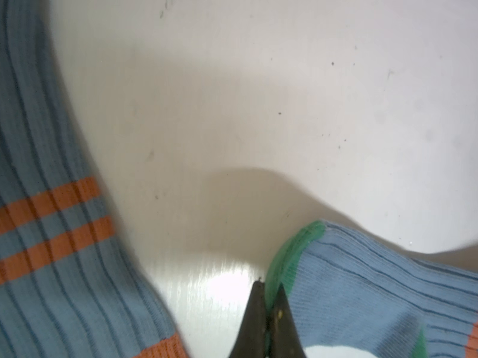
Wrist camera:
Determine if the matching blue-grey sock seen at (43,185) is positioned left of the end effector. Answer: Yes
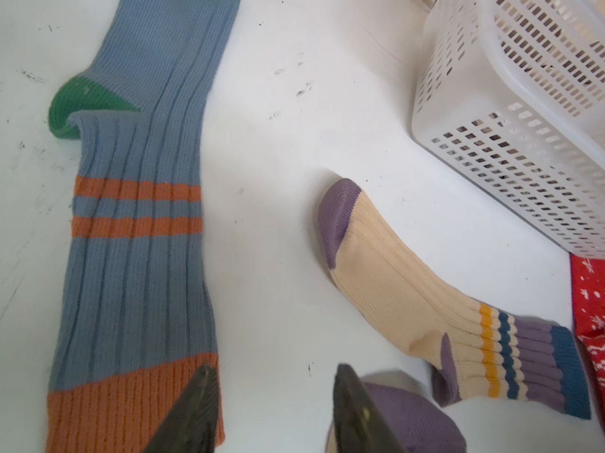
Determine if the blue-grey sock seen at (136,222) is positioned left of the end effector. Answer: Yes
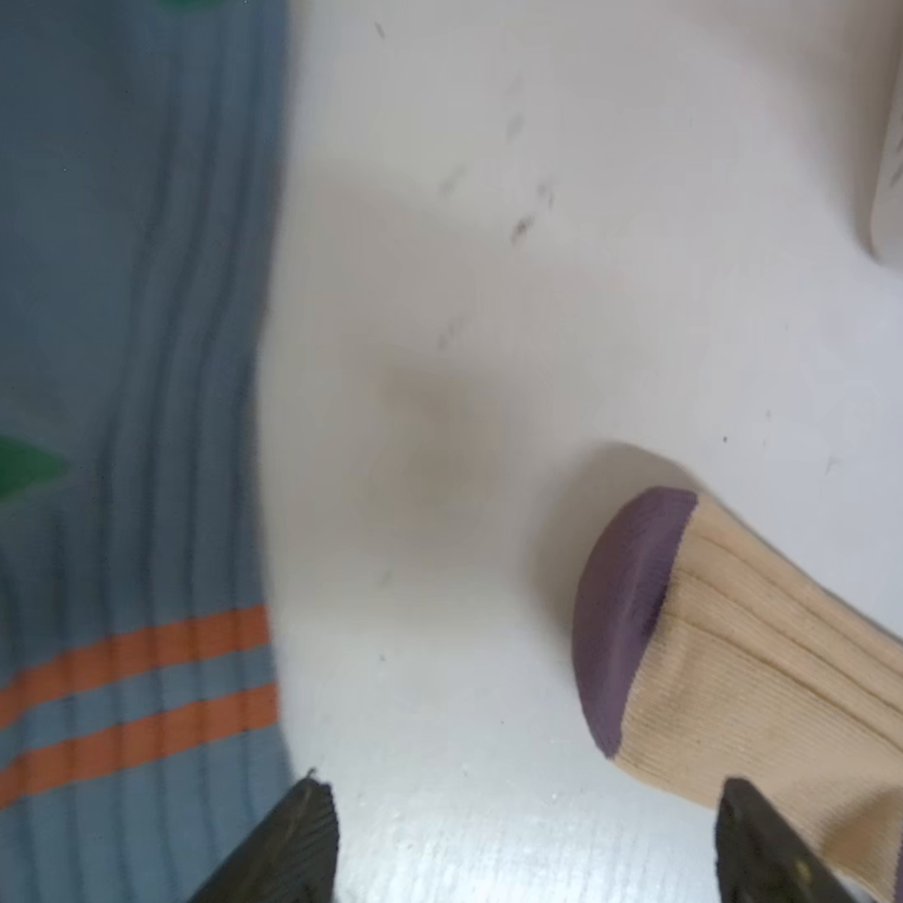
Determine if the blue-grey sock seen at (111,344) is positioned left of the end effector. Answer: Yes
